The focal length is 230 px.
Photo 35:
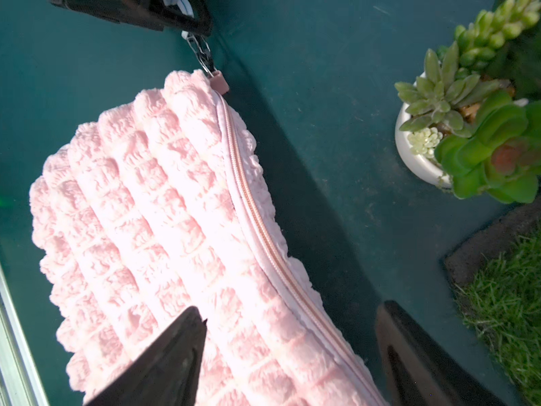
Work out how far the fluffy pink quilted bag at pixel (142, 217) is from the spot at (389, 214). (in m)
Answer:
0.178m
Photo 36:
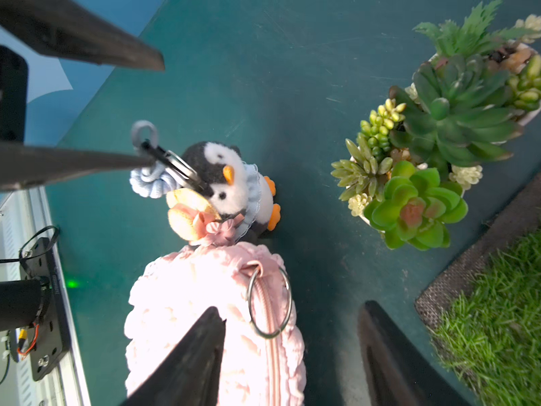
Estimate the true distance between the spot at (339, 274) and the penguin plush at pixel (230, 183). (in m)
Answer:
0.124m
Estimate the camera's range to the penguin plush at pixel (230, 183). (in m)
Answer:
0.168m
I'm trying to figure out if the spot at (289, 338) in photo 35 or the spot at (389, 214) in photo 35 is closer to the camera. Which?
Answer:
the spot at (289, 338) in photo 35
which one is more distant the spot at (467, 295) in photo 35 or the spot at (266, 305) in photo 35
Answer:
the spot at (467, 295) in photo 35
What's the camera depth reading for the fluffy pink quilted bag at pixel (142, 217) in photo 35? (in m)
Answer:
0.154m
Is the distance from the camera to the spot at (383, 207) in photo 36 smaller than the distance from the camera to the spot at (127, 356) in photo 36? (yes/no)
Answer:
yes
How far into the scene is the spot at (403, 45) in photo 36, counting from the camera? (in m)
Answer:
0.218m
